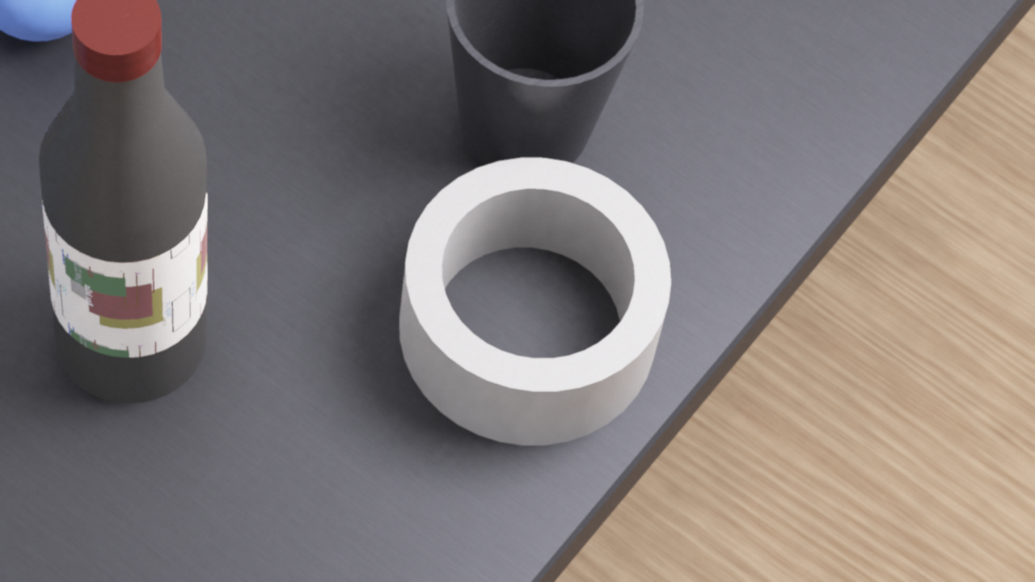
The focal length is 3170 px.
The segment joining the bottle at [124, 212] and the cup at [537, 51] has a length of 0.26 metres.
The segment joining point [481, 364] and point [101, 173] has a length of 0.18 metres.
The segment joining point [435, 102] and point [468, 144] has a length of 0.03 metres.
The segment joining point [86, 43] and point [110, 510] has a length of 0.24 metres.
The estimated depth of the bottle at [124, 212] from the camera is 1.12 metres.
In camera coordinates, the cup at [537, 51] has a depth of 1.32 metres.
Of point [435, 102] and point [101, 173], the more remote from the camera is point [435, 102].
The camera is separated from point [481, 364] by 1.22 metres.
